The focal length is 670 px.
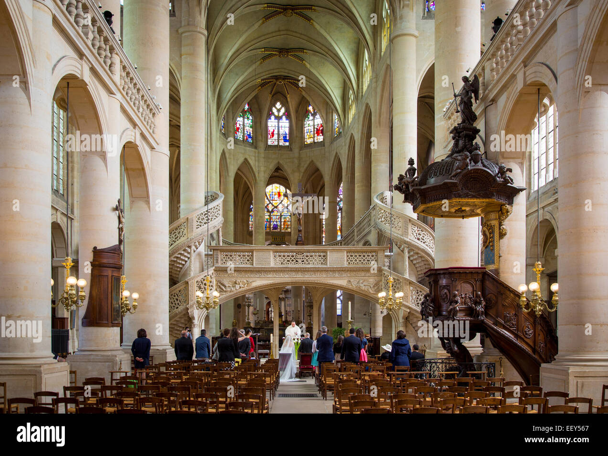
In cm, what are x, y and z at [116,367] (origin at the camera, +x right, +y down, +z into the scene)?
(-367, 273, 1299)

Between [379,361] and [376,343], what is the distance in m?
10.7

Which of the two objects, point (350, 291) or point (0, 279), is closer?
point (0, 279)

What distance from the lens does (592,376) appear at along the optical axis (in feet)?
29.3

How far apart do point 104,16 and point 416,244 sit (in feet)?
46.4

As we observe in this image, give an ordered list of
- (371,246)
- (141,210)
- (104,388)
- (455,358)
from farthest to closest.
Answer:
(371,246) > (141,210) > (455,358) > (104,388)

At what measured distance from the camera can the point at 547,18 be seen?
34.5 feet

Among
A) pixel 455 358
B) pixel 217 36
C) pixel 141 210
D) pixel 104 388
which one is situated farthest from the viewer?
pixel 217 36

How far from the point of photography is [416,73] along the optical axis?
90.9 feet

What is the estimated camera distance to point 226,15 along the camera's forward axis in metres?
33.4

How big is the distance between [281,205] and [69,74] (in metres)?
44.7

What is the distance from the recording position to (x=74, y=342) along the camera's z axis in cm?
2439

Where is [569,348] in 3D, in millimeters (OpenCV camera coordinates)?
(3718, 1685, 9327)

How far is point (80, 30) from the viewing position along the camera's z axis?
11.5 m

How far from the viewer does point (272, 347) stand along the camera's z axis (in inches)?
1170

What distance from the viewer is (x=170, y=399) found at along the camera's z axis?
767 cm

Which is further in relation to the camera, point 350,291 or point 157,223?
point 350,291

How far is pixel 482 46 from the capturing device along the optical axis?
27.9 metres

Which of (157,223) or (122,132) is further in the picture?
(157,223)

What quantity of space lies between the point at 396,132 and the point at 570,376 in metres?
18.2

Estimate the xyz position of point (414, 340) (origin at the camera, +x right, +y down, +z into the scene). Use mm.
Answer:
(4224, 4324, 25539)

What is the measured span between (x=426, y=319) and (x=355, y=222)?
77.4 feet

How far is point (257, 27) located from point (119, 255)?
1083 inches
